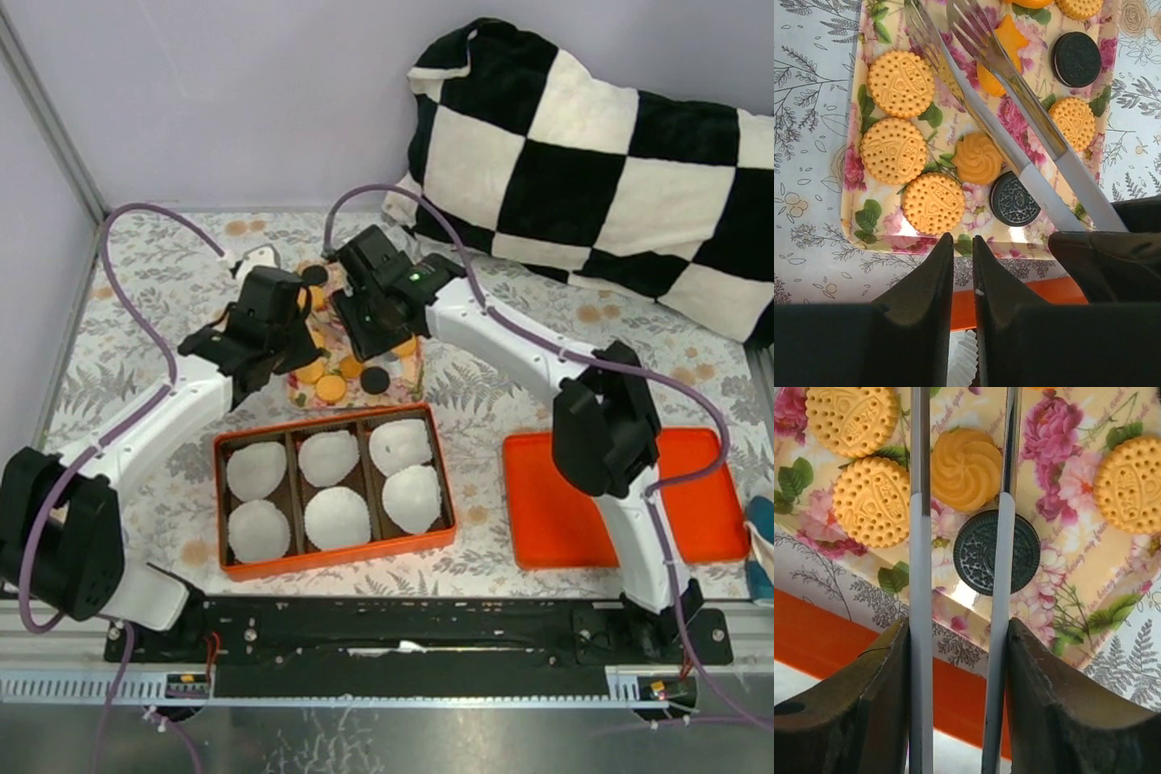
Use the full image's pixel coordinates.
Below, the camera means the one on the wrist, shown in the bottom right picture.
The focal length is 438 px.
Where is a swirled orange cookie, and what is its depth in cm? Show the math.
Location: (965, 470)
Opposite edges: (965, 427), (965, 512)
Size in the image = 512 - 427 = 85 px
Physical size ≈ 4.2 cm
Distance = focal length × physical size / size in the image = 438 × 4.2 / 85 = 21.6 cm
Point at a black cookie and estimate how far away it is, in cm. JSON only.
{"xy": [974, 553], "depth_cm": 23.1}
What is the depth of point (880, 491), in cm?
22.8
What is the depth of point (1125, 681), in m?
0.262
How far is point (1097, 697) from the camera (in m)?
0.079
